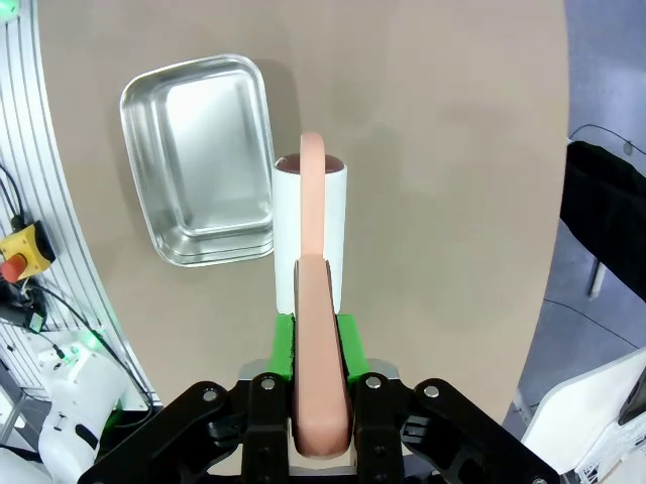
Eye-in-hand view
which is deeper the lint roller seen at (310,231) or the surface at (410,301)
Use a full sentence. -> Between the lint roller seen at (310,231) and the surface at (410,301), the greater distance from the camera belongs to the surface at (410,301).
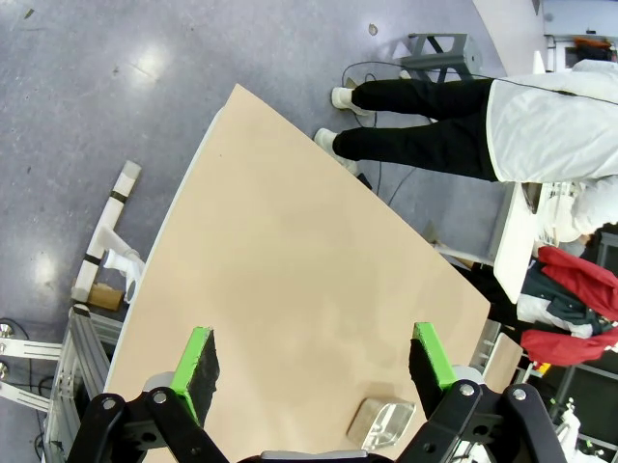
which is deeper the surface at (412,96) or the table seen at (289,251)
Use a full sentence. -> Between the surface at (412,96) and the table seen at (289,251), the greater distance from the camera belongs to the surface at (412,96).
